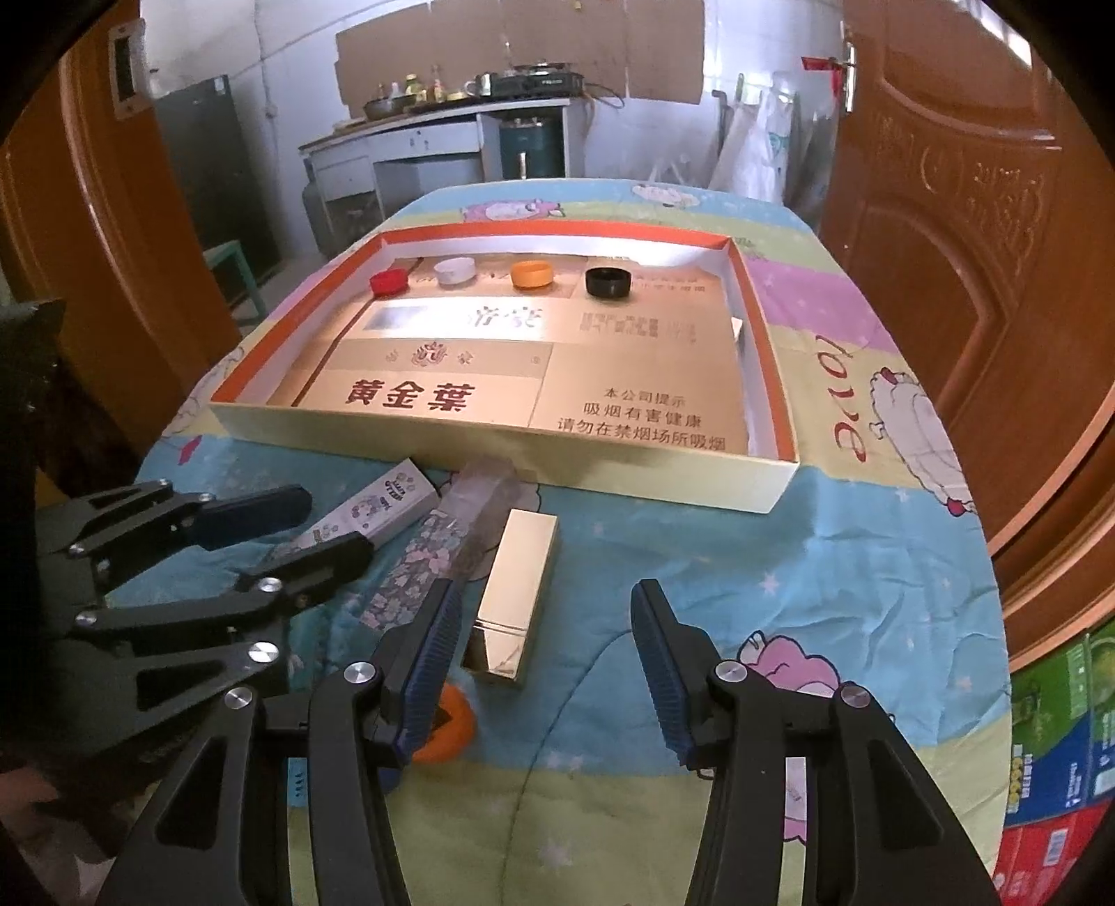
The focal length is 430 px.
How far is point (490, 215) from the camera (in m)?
0.413
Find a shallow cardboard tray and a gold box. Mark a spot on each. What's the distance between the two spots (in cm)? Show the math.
Shallow cardboard tray: pixel (502, 457), depth ≈ 17.0 cm
Gold box: pixel (516, 586), depth ≈ 13.6 cm
Gap in the image plane ≈ 4.4 cm
Depth gap = 17.0 − 13.6 = 3.4 cm
Total distance = √(gap in the image plane² + depth gap²) = √(4.4² + 3.4²) = 5.6 cm
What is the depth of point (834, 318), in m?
0.262
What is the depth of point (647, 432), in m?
0.193
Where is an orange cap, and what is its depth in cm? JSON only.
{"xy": [447, 722], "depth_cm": 11.3}
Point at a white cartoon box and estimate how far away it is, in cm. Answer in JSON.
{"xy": [380, 513], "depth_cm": 16.6}
